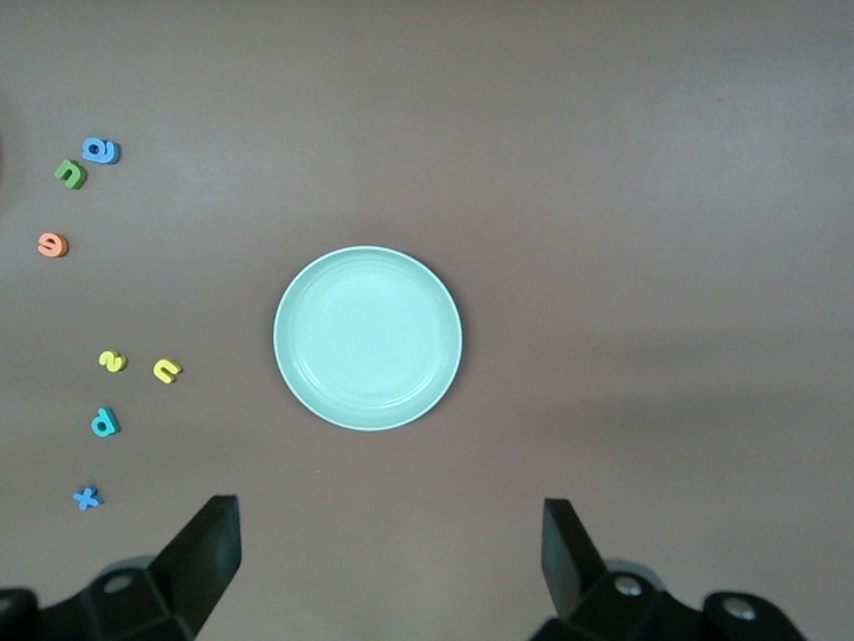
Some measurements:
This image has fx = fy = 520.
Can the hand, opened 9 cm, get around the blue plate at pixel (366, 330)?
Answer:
No
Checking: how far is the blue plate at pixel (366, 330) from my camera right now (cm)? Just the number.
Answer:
56.4
